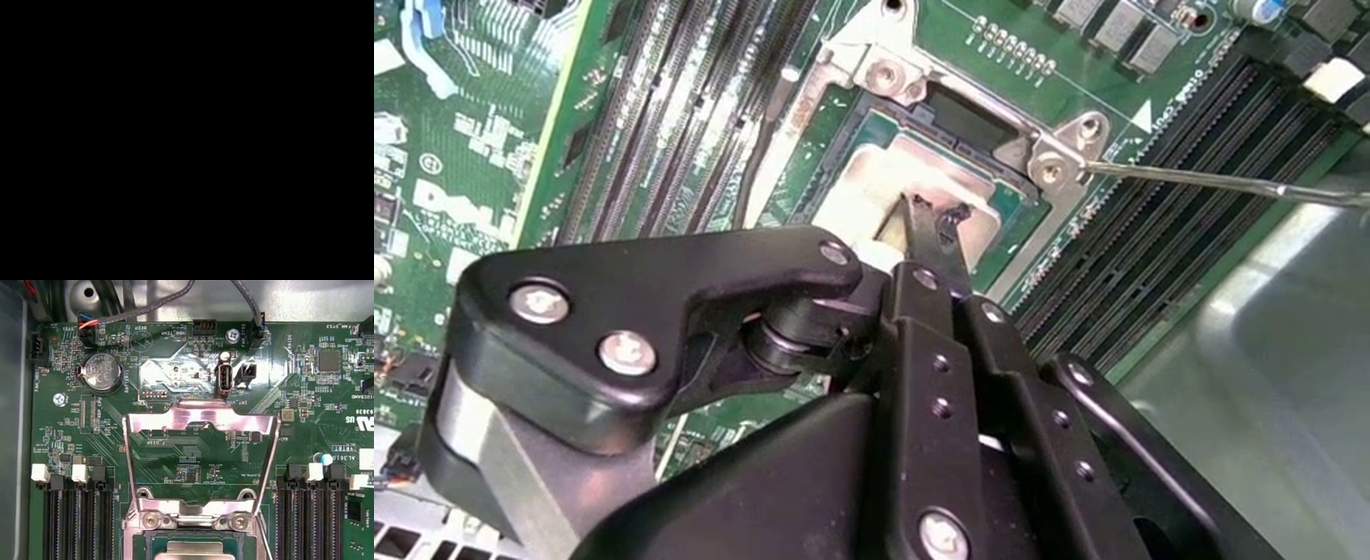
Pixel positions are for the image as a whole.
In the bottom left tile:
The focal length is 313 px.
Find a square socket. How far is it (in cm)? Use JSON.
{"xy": [149, 558], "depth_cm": 16.2}
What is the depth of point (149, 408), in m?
0.170
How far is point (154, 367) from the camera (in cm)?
17.0
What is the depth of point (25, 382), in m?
0.168
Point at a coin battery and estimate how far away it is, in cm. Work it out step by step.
Location: (101, 371)
Edge pixels: (86, 357), (118, 386)
Size in pixels = sqrt((118 - 86)**2 + (386 - 357)**2) = 43 px
Physical size ~ 2.3 cm
Depth = focal length * physical size / size in pixels = 313 * 2.3 / 43 = 16.7 cm
